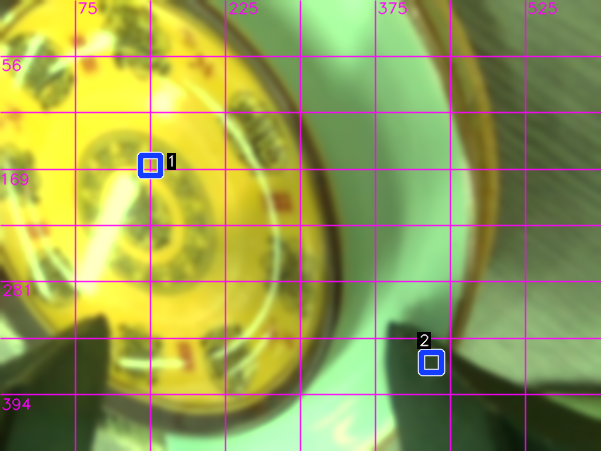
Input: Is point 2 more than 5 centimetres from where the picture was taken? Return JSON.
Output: {"result": true}
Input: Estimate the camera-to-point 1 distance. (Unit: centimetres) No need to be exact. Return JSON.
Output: {"result_cm": 17}
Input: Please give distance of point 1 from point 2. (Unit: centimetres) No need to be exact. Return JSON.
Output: {"result_cm": 10}
